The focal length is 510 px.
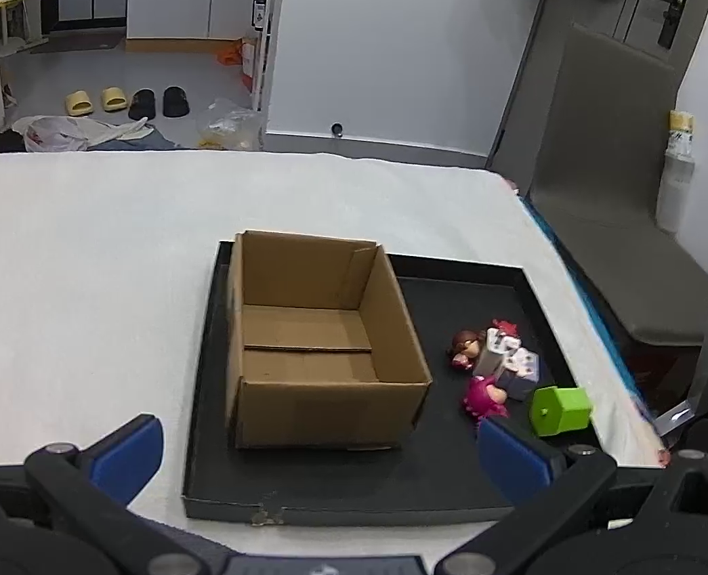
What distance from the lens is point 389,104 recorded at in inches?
68.69

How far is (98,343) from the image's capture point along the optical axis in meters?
0.468

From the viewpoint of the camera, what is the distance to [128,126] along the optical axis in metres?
1.680

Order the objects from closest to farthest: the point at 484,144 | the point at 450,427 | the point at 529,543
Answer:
1. the point at 529,543
2. the point at 450,427
3. the point at 484,144

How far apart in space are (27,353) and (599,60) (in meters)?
1.095

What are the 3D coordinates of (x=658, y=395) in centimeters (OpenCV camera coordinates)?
(68.3, 23.2, 95.7)

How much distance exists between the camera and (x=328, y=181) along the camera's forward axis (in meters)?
0.799

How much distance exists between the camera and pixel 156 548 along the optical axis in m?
0.060

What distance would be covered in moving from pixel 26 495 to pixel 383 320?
16.75 inches

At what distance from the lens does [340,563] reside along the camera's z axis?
0.059 m

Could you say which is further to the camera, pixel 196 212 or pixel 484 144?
pixel 484 144

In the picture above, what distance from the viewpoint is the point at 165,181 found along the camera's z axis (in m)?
0.712

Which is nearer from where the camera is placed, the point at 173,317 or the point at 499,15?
the point at 173,317

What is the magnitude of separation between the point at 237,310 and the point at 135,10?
8.618 ft

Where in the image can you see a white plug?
(507, 356)

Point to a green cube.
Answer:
(561, 410)

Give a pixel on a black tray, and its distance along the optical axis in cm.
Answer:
(463, 282), 66.1 cm

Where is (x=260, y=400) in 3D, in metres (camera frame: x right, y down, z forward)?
(-0.068, 0.082, 0.356)

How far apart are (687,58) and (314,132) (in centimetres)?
127.7

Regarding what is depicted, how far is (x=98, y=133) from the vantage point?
5.284ft
